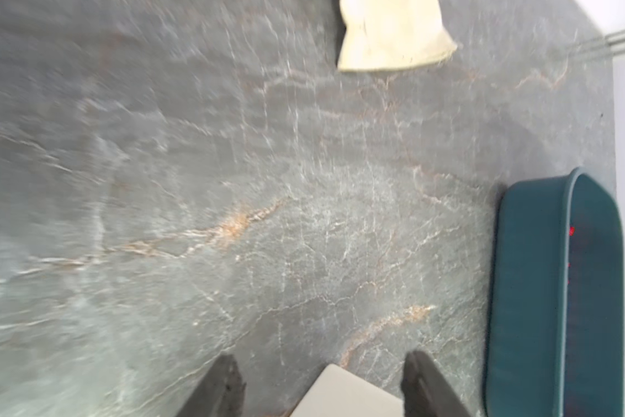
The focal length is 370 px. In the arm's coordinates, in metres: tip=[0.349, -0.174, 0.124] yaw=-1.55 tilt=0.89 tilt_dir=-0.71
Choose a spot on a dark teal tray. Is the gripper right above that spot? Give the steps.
Dark teal tray: pixel (526, 297)
Going straight down, the gripper lands at: (175, 306)
Gap right in the picture ≈ 0.281 m
Gap up in the picture ≈ -0.022 m (measured parallel to the ground, though from here the point appears above the landing spot)
Picture right, in the arm's axes = (cos(yaw), sin(yaw)) = (cos(-1.55), sin(-1.55)) = (0.021, -1.000)
Picture up, in the arm's axes = (-sin(yaw), cos(yaw)) = (1.000, 0.021)
Move = gap right × picture right + gap up × picture up = 0.281 × (0.021, -1.000) + (-0.022) × (1.000, 0.021) = (-0.016, -0.281) m
New position = tip + move = (0.349, -0.174) + (-0.016, -0.281) = (0.333, -0.455) m
Distance to move = √((-0.016)² + (-0.281)²) = 0.281 m
Lined up (within 0.02 m)? 0.281 ≥ 0.02, so no
